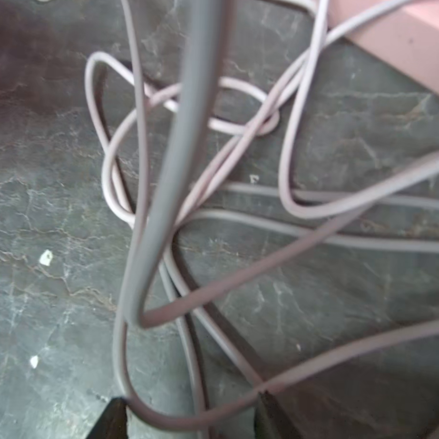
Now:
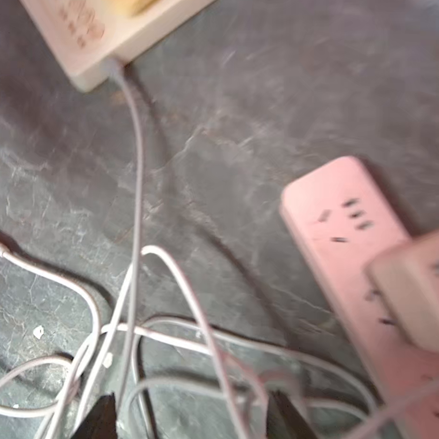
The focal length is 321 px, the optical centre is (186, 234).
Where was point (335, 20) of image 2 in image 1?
out of view
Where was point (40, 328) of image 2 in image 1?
[47, 253]
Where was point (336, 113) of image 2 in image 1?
out of view
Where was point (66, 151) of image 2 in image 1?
[40, 61]
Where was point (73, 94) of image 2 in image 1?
[37, 8]
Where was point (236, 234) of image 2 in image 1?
[263, 60]
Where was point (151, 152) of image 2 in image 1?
[136, 24]
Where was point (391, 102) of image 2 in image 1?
out of view
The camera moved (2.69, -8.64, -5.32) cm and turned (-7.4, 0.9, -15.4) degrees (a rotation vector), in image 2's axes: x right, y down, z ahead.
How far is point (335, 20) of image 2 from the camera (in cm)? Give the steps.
In image 1: out of view, so can't triangulate
Estimated depth ~ 22.1 cm
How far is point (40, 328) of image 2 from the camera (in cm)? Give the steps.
In image 1: (47, 253)
Lens distortion: small, but non-square pixels can throw off triangulation
Estimated depth ~ 20.6 cm
